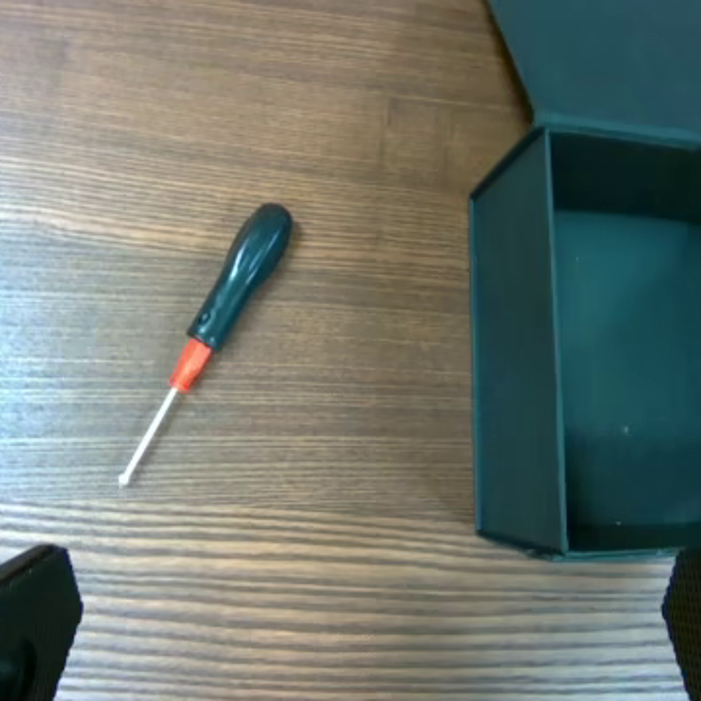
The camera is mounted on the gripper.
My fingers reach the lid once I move 138 mm to the right, 61 mm up and 270 mm forward.
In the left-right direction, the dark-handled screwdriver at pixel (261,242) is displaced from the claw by 53 mm to the left.
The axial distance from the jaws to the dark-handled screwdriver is 215 mm.
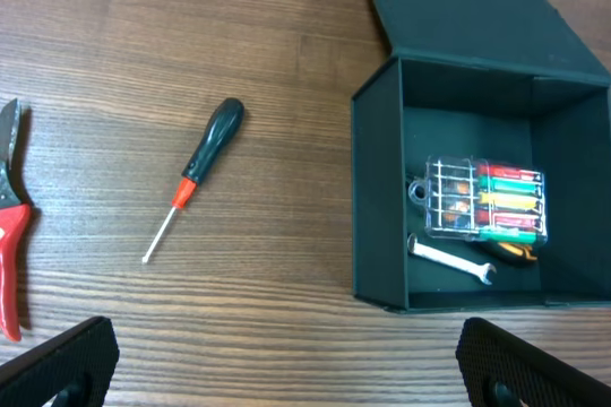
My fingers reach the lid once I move 175 mm to the right, 66 mm up and 261 mm forward.
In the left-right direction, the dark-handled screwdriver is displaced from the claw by 50 mm to the left.
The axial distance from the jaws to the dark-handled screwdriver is 216 mm.
